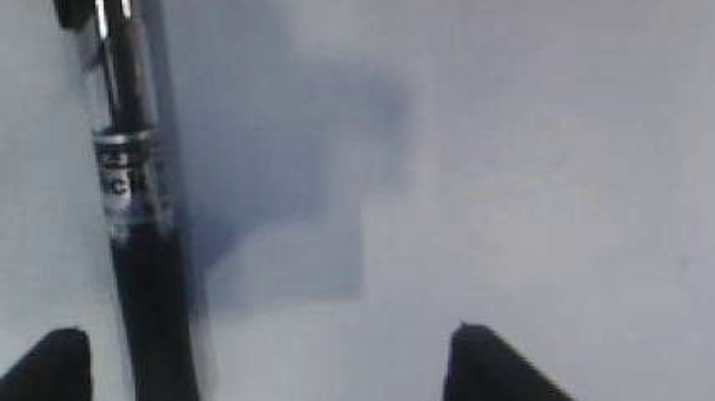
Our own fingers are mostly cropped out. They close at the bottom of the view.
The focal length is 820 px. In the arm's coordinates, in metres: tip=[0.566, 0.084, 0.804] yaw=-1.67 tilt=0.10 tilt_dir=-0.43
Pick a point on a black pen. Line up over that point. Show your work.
Black pen: pixel (129, 179)
Spot straight below the gripper: (262, 299)
Gap right in the image ~ -0.022 m
Gap up in the image ~ 0.026 m
Image right, in the arm's axes = (cos(yaw), sin(yaw)) = (cos(-1.67), sin(-1.67)) = (-0.099, -0.995)
Image up, in the arm's axes = (-sin(yaw), cos(yaw)) = (0.995, -0.099)
Move = gap right * image right + gap up * image up = -0.022 * (-0.099, -0.995) + 0.026 * (0.995, -0.099) = (0.028, 0.019) m
New position = tip + move = (0.566, 0.084) + (0.028, 0.019) = (0.594, 0.103) m
Distance to move = sqrt(0.028**2 + 0.019**2) = 0.034 m
Lined up already (within 0.02 m)? 0.034 >= 0.02, so no
